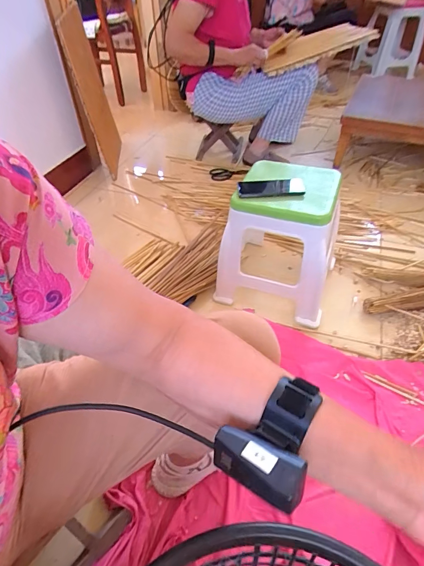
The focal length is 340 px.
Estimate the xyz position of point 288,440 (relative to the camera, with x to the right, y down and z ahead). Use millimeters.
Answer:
(58, 120, 260)

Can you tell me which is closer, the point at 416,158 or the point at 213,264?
the point at 213,264

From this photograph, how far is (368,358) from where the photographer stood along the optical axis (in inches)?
34.97

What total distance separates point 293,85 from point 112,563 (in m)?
1.63

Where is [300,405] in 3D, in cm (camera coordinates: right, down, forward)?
(6.8, 9.4, 26.4)

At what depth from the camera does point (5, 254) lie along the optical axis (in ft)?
0.58

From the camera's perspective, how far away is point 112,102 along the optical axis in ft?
8.13

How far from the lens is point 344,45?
4.145 feet

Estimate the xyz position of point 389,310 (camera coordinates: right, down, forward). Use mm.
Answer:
(504, 78, 969)

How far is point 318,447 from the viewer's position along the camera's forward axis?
25.3cm

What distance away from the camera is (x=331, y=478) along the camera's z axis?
253mm

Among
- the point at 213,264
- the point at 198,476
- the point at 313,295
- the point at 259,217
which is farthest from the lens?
the point at 213,264

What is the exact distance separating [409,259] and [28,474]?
1196 millimetres

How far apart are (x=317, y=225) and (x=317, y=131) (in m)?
1.59

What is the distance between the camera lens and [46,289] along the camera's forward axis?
205 mm

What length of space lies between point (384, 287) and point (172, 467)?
820 millimetres

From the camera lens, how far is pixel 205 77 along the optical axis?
137.4 centimetres

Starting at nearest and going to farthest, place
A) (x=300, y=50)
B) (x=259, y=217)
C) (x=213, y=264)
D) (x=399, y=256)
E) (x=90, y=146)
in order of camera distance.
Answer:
(x=259, y=217) → (x=213, y=264) → (x=399, y=256) → (x=300, y=50) → (x=90, y=146)

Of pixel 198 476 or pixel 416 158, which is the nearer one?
pixel 198 476

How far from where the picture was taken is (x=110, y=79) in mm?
2320

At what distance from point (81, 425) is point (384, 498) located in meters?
0.31

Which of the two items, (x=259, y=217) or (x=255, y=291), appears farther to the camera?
(x=255, y=291)

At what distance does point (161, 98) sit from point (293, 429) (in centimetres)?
247.2
